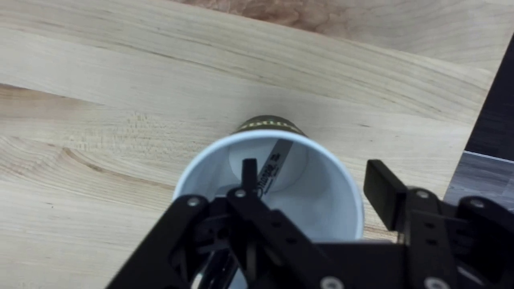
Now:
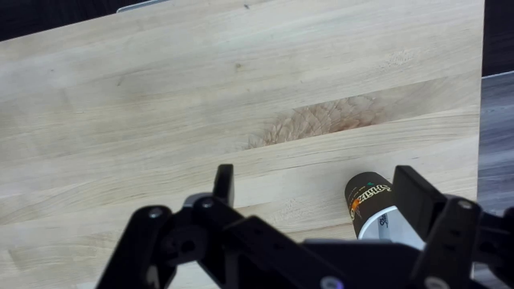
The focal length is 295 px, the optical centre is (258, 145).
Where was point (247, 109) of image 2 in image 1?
out of view
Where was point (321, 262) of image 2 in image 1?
on the gripper
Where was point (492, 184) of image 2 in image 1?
hidden
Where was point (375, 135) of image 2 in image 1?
[316, 55]
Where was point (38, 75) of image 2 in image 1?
out of view
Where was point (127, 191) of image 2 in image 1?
out of view
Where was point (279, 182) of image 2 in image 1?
[128, 72]
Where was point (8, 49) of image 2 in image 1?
out of view
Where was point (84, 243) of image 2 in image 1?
out of view
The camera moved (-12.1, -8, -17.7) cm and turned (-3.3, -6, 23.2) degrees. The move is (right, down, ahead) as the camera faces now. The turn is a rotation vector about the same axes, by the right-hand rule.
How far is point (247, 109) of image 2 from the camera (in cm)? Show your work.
Same point in image 1: out of view, so can't triangulate
Depth by eye ≈ 37.3 cm
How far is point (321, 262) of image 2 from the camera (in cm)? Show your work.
Same point in image 1: it moves with the camera, so can't triangulate
Depth by eye ≈ 7.7 cm
